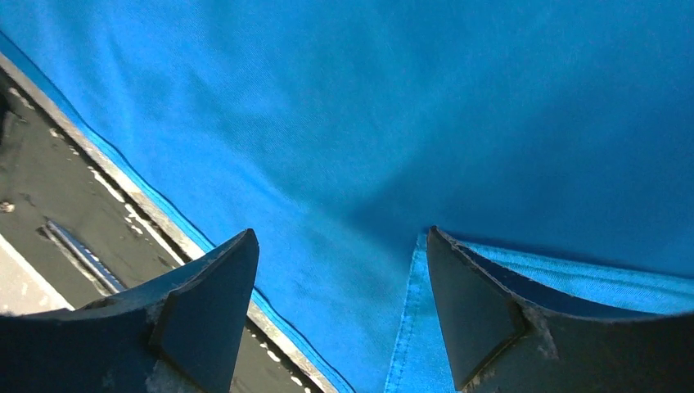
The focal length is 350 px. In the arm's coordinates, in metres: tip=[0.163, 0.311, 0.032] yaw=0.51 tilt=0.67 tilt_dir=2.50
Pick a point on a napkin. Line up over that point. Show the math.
Napkin: at (409, 98)
Going straight down, the gripper lands at: (358, 217)
Offset right in the image ≈ 0.022 m
Offset up in the image ≈ 0.056 m
Image right, in the arm's axes = (cos(yaw), sin(yaw)) = (cos(0.51), sin(0.51)) = (0.873, 0.488)
Image up, in the arm's axes = (-sin(yaw), cos(yaw)) = (-0.488, 0.873)
Move = offset right × image right + offset up × image up = 0.022 × (0.873, 0.488) + 0.056 × (-0.488, 0.873) = (-0.008, 0.060) m
Goal = tip + move = (0.163, 0.311) + (-0.008, 0.060) = (0.155, 0.371) m
Length of the move = √((-0.008)² + 0.060²) = 0.061 m
Lined up to begin with (within 0.02 m)? 0.061 ≥ 0.02, so no
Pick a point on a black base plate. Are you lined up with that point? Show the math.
Black base plate: at (49, 188)
Going straight down, the gripper lands at: (358, 217)
Offset right in the image ≈ -0.213 m
Offset up in the image ≈ -0.002 m
Image right, in the arm's axes = (cos(yaw), sin(yaw)) = (cos(0.51), sin(0.51)) = (0.873, 0.488)
Image up, in the arm's axes = (-sin(yaw), cos(yaw)) = (-0.488, 0.873)
Move = offset right × image right + offset up × image up = -0.213 × (0.873, 0.488) + (-0.002) × (-0.488, 0.873) = (-0.185, -0.106) m
Goal = tip + move = (0.163, 0.311) + (-0.185, -0.106) = (-0.022, 0.205) m
Length of the move = √((-0.185)² + (-0.106)²) = 0.213 m
Lined up (within 0.02 m)? 0.213 ≥ 0.02, so no
